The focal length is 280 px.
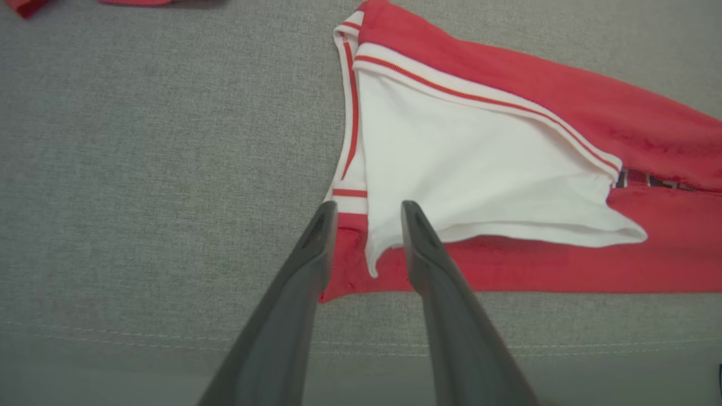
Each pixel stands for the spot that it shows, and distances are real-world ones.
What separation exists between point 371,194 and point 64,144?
175mm

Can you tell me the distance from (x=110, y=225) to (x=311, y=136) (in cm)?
11.8

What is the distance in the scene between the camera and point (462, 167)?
0.483 ft

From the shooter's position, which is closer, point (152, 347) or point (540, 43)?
point (152, 347)

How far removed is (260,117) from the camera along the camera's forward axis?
0.533 ft

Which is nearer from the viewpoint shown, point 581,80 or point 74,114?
point 74,114

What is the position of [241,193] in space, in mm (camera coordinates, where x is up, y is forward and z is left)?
(0, 153, 66)

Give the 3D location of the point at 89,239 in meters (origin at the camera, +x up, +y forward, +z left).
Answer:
(-0.024, 0.140, 0.144)

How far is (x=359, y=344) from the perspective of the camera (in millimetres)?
156

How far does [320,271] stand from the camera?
0.078 m

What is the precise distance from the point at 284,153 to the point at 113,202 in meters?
0.095

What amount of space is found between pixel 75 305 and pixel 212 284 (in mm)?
73

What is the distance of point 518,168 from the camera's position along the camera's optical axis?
0.148 m

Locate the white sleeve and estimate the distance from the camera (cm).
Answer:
(479, 170), 14.7 cm

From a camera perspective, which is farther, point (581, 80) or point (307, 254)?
point (581, 80)

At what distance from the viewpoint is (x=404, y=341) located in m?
0.158

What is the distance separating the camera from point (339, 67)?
178 millimetres

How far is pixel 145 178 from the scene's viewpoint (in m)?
0.148
